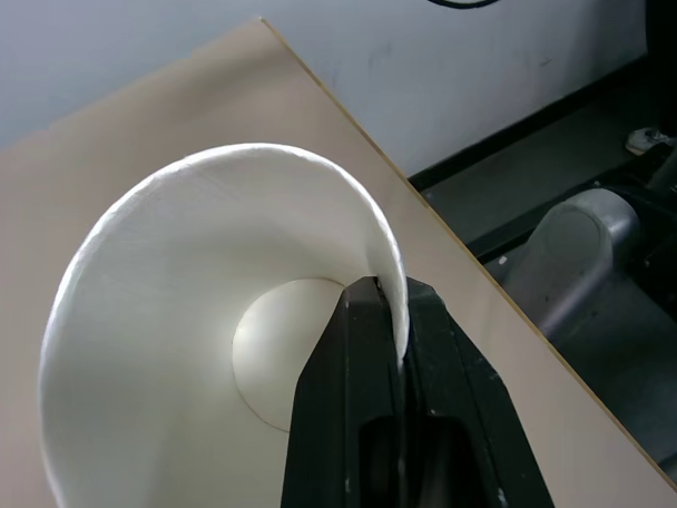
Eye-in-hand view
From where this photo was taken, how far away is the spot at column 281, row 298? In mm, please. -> 138 mm
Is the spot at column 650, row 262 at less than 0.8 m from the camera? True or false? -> True
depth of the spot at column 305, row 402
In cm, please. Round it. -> 6 cm
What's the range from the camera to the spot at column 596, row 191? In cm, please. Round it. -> 45 cm
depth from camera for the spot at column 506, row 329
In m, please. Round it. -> 0.28 m
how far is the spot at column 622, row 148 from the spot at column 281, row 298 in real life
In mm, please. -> 1368 mm
